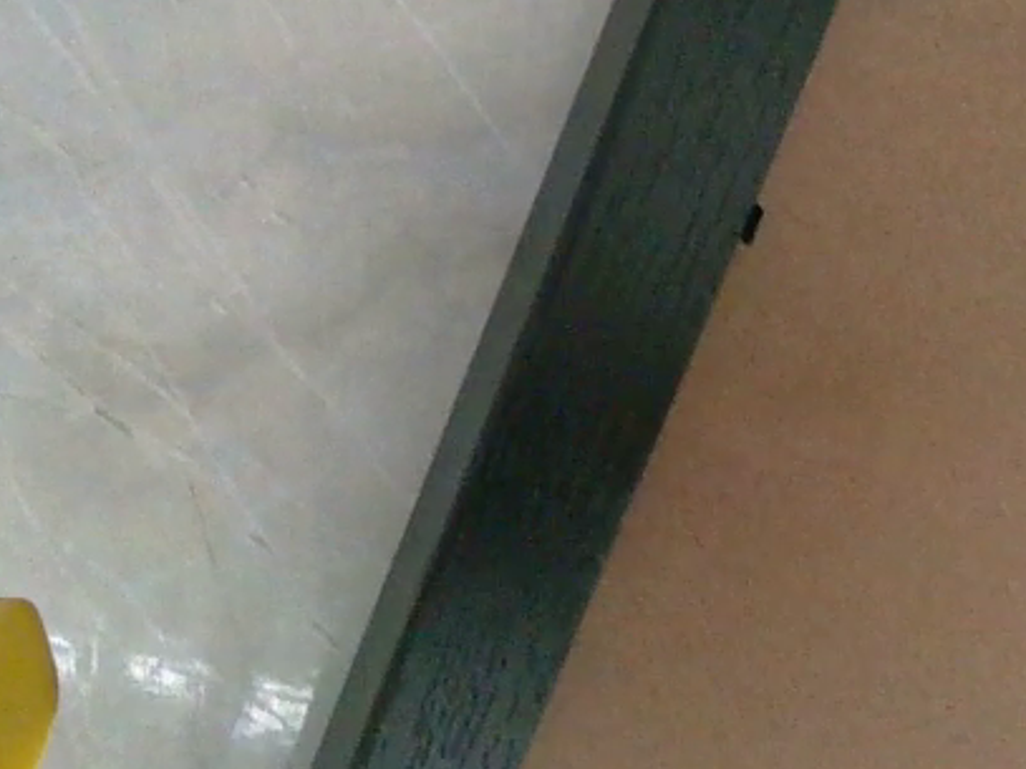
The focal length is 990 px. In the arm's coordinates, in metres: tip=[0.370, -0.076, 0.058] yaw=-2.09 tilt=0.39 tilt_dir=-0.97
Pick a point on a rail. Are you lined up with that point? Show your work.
Rail: at (603, 402)
Going straight down, the gripper lands at: (507, 556)
Error right in the image ~ 0.012 m
Error up in the image ~ 0.018 m
Image right, in the arm's axes = (cos(yaw), sin(yaw)) = (cos(-2.09), sin(-2.09)) = (-0.496, -0.868)
Image up, in the arm's axes = (-sin(yaw), cos(yaw)) = (0.868, -0.496)
Move = error right * image right + error up * image up = 0.012 * (-0.496, -0.868) + 0.018 * (0.868, -0.496) = (0.010, -0.019) m
Target = tip + move = (0.370, -0.076) + (0.010, -0.019) = (0.380, -0.095) m
Length of the move = sqrt(0.010**2 + (-0.019)**2) = 0.021 m
Lined up (within 0.02 m)? 0.021 >= 0.02, so no
